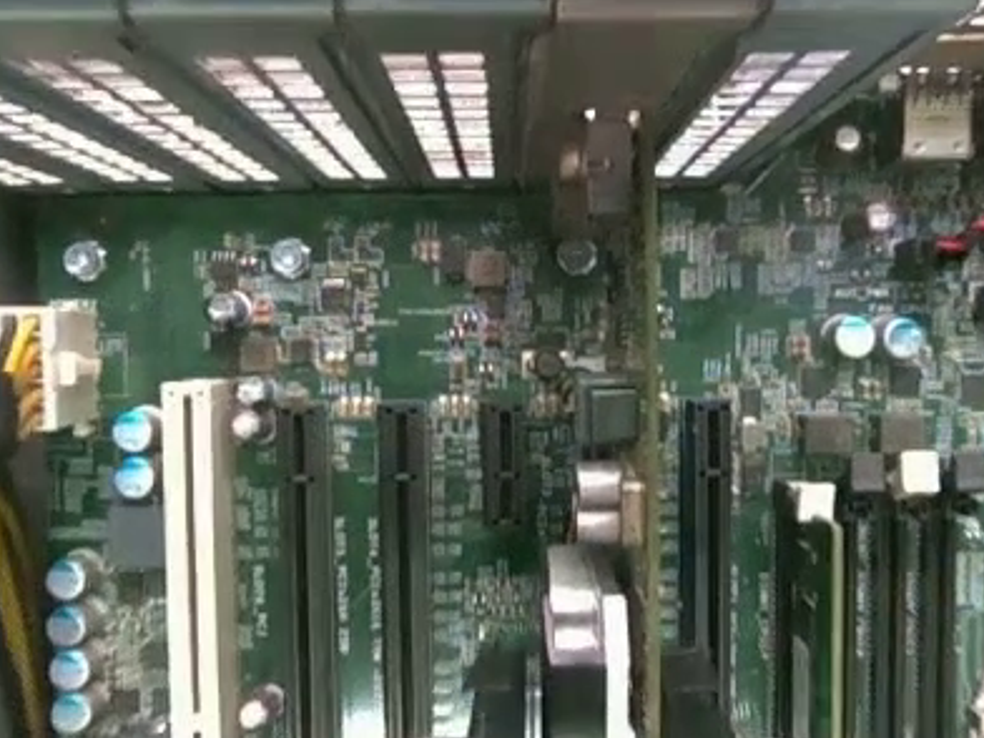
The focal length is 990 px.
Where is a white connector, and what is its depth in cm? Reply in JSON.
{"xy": [69, 322], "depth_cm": 18.6}
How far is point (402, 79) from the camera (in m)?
0.119
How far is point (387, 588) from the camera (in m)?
0.205
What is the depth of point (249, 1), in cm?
9.4
